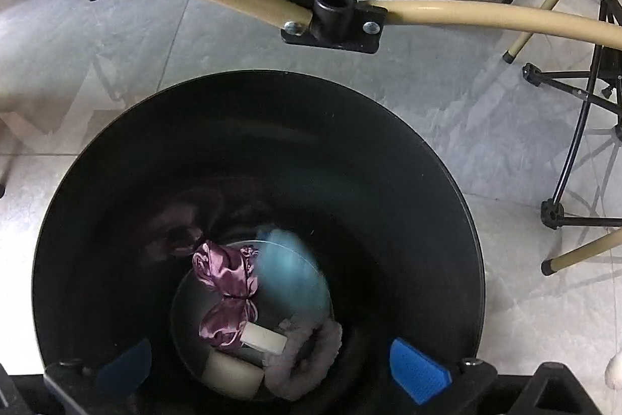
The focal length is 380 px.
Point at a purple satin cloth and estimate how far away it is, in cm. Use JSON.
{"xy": [222, 268], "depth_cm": 38.2}
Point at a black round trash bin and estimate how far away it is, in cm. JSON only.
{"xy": [368, 191], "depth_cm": 24.1}
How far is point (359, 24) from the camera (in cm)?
15.4
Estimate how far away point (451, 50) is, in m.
0.565
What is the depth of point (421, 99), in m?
0.526
